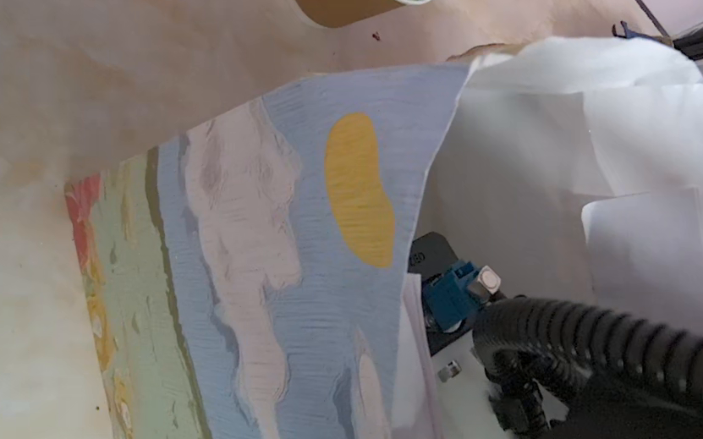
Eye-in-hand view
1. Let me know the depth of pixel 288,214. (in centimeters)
Around 12.5 cm.
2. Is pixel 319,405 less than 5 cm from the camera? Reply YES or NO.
NO
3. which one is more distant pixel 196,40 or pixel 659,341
It's pixel 196,40.
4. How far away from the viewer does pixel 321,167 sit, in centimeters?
Roughly 11.6 cm from the viewpoint.
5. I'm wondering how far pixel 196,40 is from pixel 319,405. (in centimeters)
Roughly 28.6 cm.
